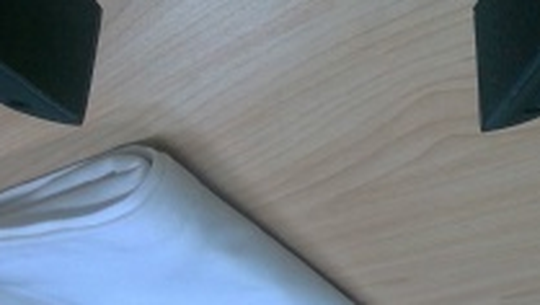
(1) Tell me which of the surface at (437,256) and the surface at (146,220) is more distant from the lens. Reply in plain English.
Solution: Farther: the surface at (437,256)
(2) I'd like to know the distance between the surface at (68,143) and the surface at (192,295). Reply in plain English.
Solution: 9.5 centimeters or so.
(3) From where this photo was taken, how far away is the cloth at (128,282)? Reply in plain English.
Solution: Looks like 26.4 centimeters.
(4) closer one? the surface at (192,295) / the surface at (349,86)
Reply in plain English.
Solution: The surface at (349,86), by the look of it.
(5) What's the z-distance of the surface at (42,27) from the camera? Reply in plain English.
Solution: Estimated at 8.8 centimeters.
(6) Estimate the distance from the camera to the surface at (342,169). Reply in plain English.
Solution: 22.3 centimeters from the camera.
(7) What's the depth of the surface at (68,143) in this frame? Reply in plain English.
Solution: 22.5 centimeters or so.
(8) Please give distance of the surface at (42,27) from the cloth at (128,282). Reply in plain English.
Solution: Estimated: 19.5 centimeters.
